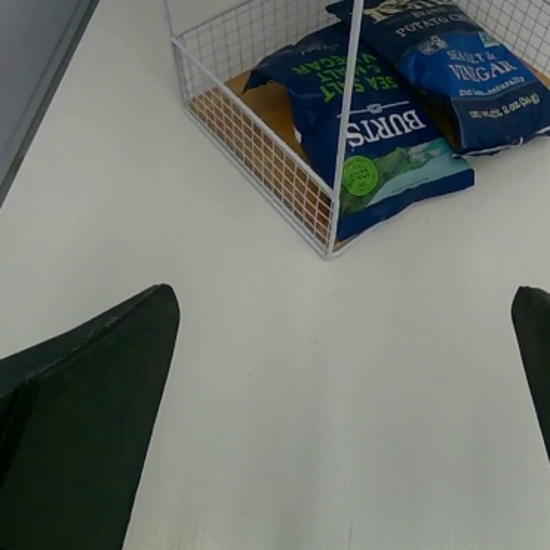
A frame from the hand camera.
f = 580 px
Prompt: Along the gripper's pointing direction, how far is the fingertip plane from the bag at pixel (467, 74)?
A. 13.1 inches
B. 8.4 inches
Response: A.

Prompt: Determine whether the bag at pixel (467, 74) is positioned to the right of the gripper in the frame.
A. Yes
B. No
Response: A.

